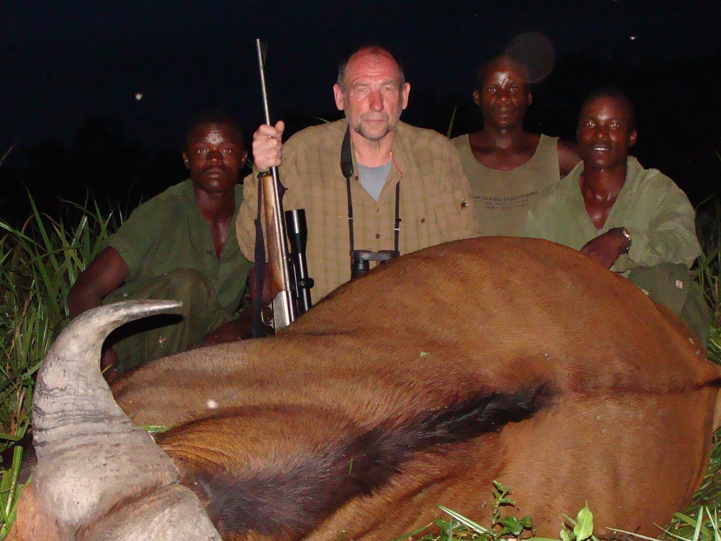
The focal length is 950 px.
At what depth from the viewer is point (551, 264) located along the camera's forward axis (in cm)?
347

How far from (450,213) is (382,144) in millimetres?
490

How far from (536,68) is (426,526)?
3.66m

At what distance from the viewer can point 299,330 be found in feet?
10.9

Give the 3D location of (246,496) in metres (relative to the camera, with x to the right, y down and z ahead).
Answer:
(-0.29, 0.58, 2.39)

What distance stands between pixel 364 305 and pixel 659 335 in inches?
42.3

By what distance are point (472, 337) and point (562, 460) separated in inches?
18.8

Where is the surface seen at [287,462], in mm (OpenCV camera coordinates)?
(-197, 514, 2516)

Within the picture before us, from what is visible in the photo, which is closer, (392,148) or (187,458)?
(187,458)

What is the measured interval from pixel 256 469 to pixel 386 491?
415mm

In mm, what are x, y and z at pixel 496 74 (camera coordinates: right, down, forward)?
(740, -1068, 5235)

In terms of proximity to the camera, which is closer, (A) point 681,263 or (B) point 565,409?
(B) point 565,409

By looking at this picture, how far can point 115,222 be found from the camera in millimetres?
5946

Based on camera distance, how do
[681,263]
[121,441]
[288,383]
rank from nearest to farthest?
[121,441]
[288,383]
[681,263]

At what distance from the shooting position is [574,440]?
297 centimetres

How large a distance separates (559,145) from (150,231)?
7.64 feet

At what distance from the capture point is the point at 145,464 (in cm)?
216

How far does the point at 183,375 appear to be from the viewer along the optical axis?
2946 mm

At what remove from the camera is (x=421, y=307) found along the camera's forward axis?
325cm

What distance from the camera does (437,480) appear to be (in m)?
2.76

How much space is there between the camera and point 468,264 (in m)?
3.44

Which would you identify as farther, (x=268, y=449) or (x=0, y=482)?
(x=0, y=482)

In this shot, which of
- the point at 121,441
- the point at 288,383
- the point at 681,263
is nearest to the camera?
the point at 121,441
